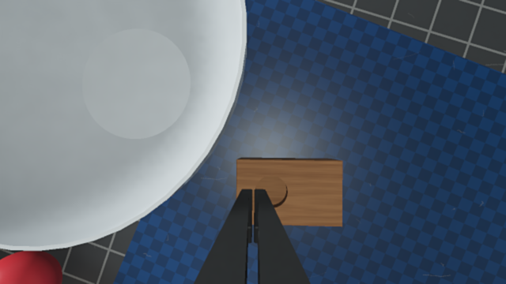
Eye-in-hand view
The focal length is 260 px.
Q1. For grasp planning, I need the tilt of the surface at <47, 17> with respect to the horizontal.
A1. 50 degrees.

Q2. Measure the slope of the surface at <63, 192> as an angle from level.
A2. 63 degrees.

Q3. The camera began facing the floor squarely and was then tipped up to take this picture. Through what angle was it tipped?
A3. 3 degrees.

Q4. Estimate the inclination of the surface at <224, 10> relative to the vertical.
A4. 25 degrees.

